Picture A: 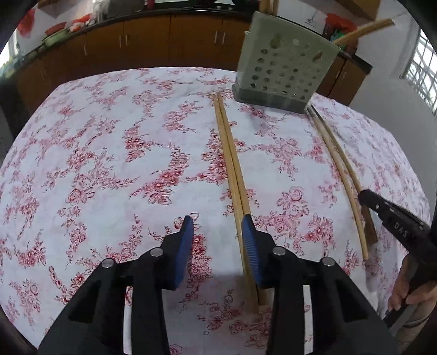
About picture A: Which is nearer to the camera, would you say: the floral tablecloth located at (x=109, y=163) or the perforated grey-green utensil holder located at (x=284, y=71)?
the floral tablecloth
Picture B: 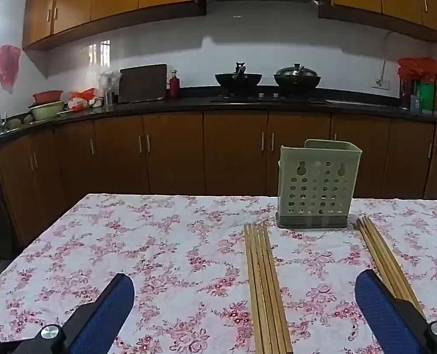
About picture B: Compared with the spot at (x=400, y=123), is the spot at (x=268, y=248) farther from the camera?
no
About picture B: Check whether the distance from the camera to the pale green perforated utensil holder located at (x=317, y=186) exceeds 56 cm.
no
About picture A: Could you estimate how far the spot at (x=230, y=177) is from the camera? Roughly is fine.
approximately 15 cm
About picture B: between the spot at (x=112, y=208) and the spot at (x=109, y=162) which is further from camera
the spot at (x=109, y=162)
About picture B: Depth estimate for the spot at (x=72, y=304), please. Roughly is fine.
approximately 27 cm
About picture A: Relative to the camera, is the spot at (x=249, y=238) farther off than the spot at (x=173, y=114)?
no
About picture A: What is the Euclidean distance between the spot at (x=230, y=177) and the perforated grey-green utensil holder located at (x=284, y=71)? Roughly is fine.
approximately 17 cm
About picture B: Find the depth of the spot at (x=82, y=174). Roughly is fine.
approximately 174 cm
